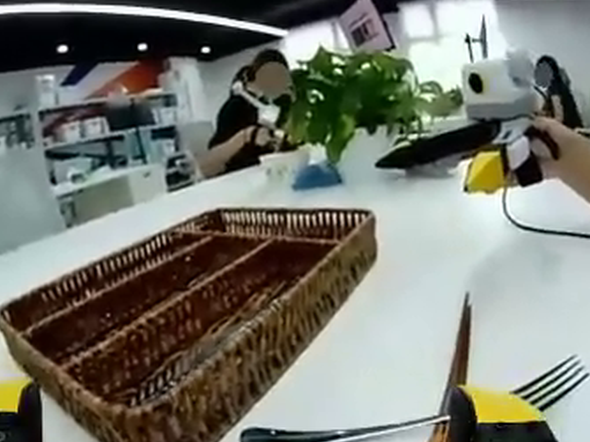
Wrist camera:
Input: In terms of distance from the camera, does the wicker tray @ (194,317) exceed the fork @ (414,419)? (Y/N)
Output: Y
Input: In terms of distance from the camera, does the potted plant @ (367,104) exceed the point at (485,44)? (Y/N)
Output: N
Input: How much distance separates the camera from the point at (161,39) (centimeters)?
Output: 502.1 centimeters
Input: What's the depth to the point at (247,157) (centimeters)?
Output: 161.3 centimeters
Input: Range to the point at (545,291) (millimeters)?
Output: 275 millimeters
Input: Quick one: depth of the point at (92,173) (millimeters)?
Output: 3039 millimeters
